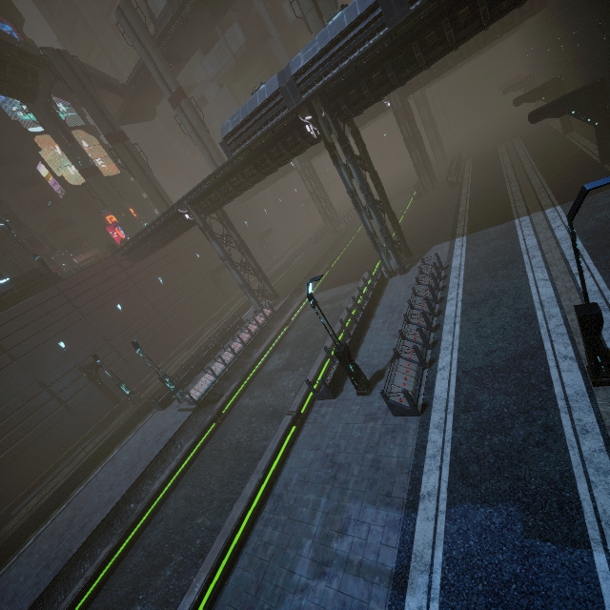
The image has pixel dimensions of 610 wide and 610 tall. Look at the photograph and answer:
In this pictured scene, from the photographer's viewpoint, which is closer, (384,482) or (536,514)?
(536,514)

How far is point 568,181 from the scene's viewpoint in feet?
65.5

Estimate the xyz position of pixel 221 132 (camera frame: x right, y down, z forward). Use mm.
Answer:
(-5499, -11406, 20109)

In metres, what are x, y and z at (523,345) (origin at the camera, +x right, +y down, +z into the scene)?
(7.89, 1.46, 11.01)

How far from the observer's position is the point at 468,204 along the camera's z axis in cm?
2589

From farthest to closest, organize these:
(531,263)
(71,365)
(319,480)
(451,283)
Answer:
(71,365)
(451,283)
(531,263)
(319,480)

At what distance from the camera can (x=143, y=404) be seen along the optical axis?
84.3 ft

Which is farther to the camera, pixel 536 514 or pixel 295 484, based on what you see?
pixel 295 484

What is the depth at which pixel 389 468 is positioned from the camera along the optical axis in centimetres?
971

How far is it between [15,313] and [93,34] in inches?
2585

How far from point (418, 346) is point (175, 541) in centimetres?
1343

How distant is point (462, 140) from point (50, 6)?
275 ft

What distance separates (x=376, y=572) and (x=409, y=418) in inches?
182

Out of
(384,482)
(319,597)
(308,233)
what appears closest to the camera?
(319,597)

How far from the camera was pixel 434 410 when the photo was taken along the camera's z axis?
420 inches

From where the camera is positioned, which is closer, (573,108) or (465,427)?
(465,427)

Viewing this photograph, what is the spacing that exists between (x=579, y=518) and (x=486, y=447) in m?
2.35

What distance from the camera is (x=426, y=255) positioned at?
21.6m

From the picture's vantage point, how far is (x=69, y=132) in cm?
3475

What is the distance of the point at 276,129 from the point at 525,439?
19108 mm

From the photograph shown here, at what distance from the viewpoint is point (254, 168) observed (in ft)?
67.4

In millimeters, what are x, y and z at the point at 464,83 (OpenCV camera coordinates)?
(30245, -41982, 57781)

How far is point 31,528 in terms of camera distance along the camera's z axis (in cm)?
1802
